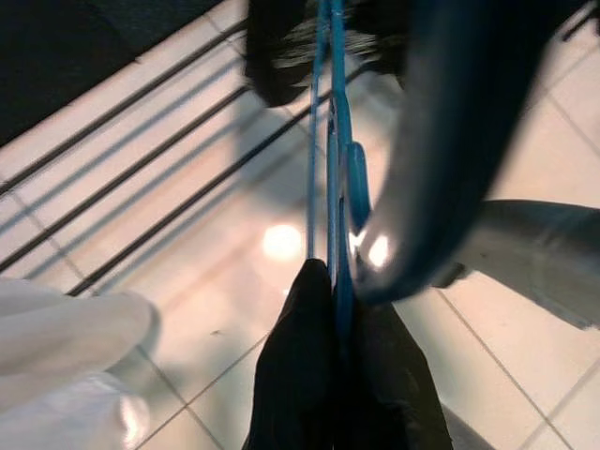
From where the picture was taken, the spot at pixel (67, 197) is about 76 cm away.
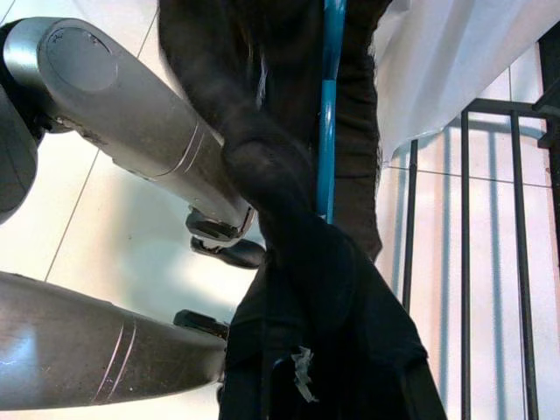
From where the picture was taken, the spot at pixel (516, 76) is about 94 cm away.
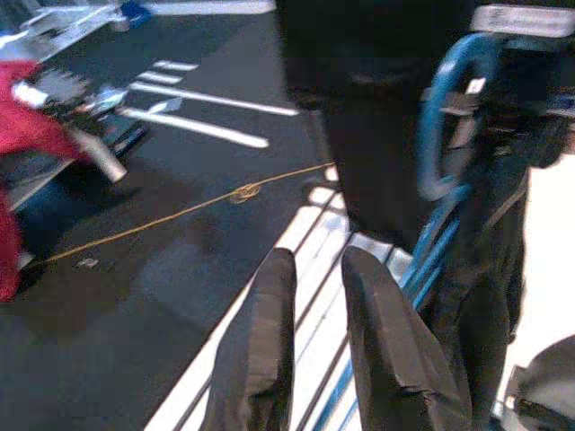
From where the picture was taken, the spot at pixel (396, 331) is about 7 cm away.
